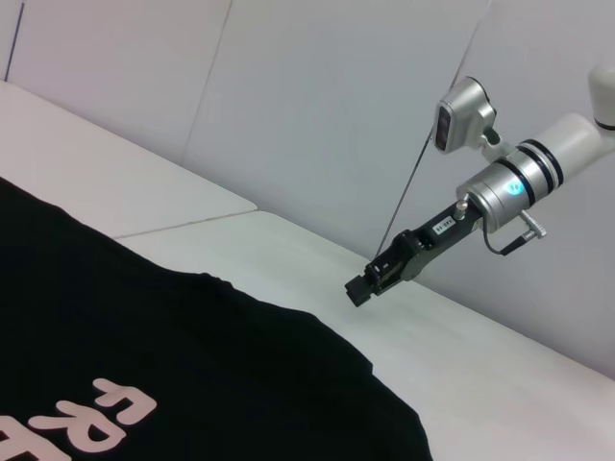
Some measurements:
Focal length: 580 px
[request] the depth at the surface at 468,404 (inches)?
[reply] The estimated depth of the surface at 468,404 from the camera is 21.7 inches.
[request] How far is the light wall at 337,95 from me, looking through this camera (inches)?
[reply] Measured from the camera, the light wall at 337,95 is 34.1 inches away.
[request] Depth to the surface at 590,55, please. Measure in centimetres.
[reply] In this image, the depth of the surface at 590,55 is roughly 74.6 centimetres.
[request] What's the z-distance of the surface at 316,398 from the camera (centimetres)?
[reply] Relative to the camera, the surface at 316,398 sits at a depth of 44.9 centimetres.
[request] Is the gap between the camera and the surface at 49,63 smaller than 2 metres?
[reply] yes
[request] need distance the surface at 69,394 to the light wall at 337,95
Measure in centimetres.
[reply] The segment joining the surface at 69,394 and the light wall at 337,95 has a length of 62.1 centimetres.
